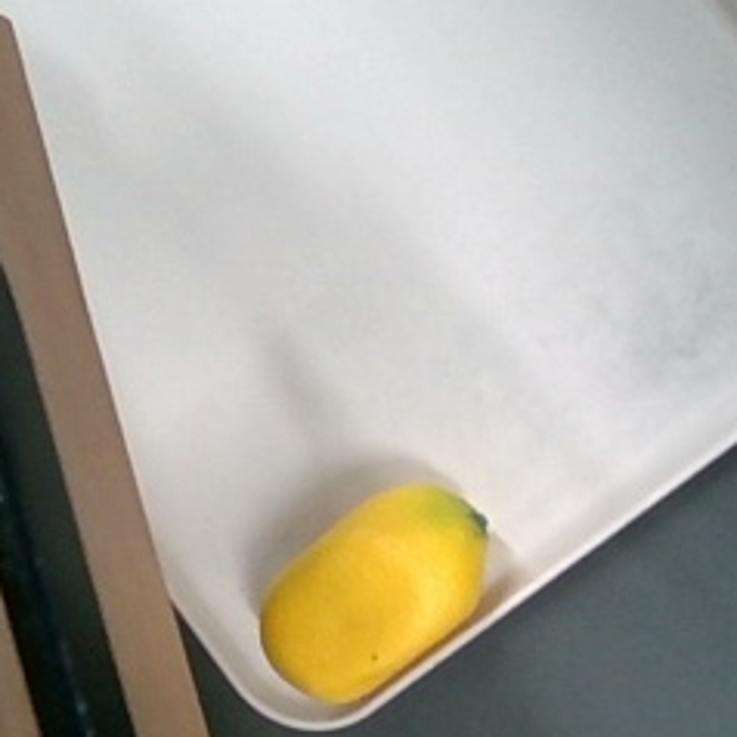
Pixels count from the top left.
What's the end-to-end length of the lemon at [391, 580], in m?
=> 0.079 meters
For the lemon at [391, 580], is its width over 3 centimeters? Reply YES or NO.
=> YES
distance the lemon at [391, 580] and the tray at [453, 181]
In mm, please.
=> 132 millimeters
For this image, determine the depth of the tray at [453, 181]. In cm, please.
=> 39.0 centimeters
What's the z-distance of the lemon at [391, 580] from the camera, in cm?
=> 36.0 centimeters
